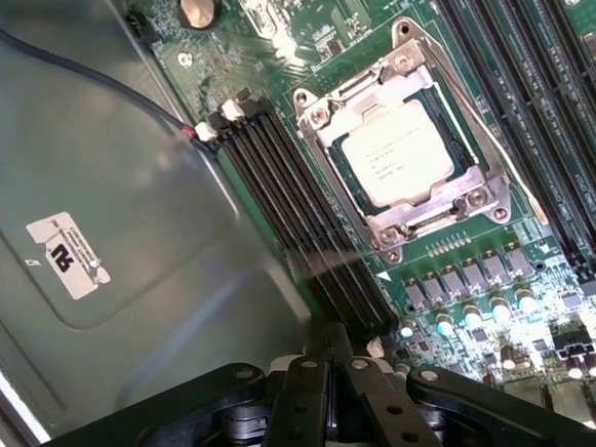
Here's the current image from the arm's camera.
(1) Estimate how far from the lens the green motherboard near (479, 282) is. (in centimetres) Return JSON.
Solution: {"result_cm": 20.0}
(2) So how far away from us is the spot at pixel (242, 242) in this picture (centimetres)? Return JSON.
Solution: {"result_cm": 22.9}
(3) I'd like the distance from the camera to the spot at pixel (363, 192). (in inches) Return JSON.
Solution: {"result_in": 8.2}
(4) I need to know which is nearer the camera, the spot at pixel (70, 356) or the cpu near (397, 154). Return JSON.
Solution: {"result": "spot at pixel (70, 356)"}
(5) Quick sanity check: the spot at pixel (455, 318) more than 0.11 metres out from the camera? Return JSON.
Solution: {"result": true}
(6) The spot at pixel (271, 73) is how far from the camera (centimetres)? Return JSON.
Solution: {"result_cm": 20.7}
